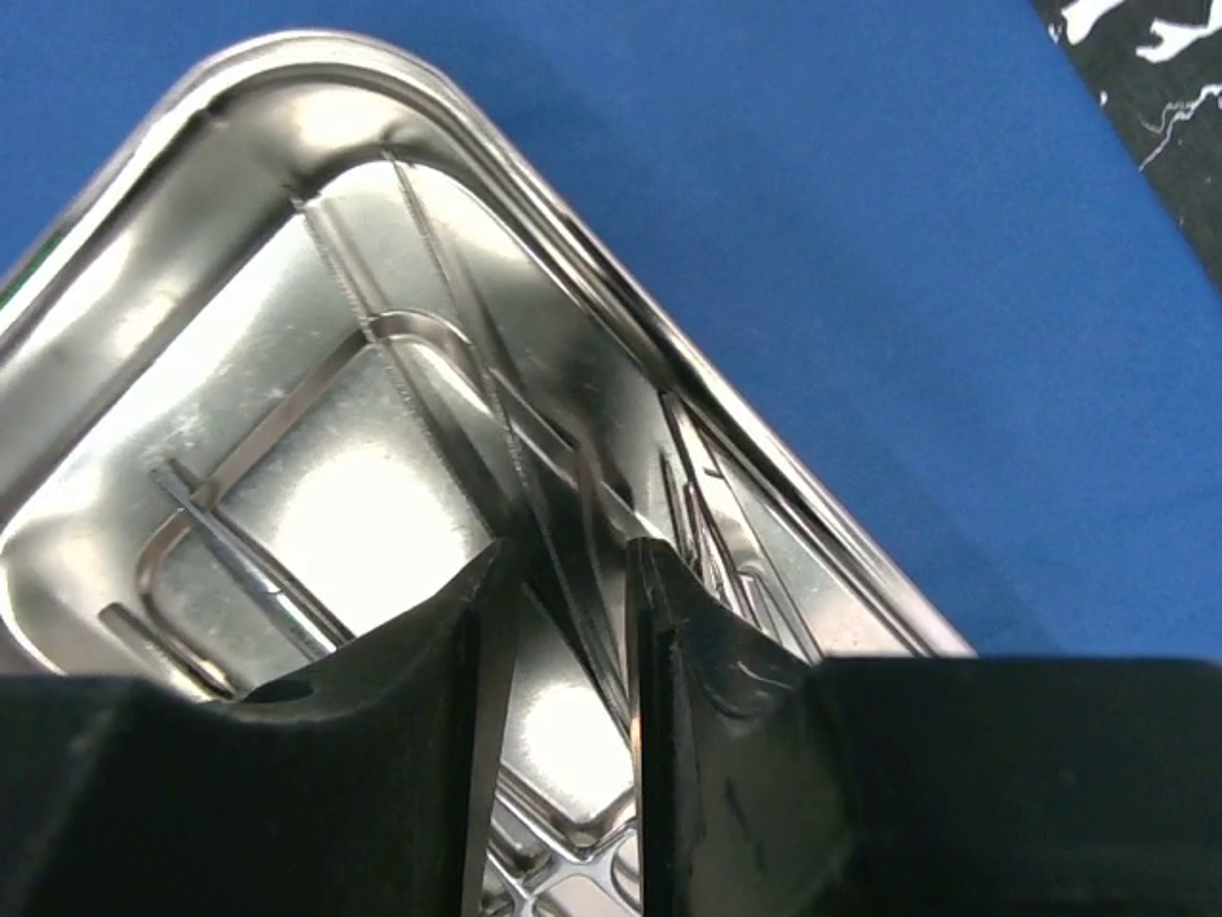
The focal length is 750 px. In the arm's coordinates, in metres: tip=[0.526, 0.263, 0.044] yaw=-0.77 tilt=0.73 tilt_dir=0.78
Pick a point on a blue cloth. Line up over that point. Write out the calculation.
Blue cloth: at (875, 199)
Going straight down, the gripper lands at: (572, 531)
Gap right in the image ≈ 0.063 m
Gap up in the image ≈ 0.070 m
Image right, in the arm's axes = (cos(yaw), sin(yaw)) = (cos(-0.77), sin(-0.77)) = (0.718, -0.696)
Image up, in the arm's axes = (-sin(yaw), cos(yaw)) = (0.696, 0.718)
Move = gap right × image right + gap up × image up = 0.063 × (0.718, -0.696) + 0.070 × (0.696, 0.718) = (0.094, 0.006) m
New position = tip + move = (0.526, 0.263) + (0.094, 0.006) = (0.620, 0.269) m
Distance to move = √(0.094² + 0.006²) = 0.094 m
Lined up already (within 0.02 m)? 0.094 ≥ 0.02, so no
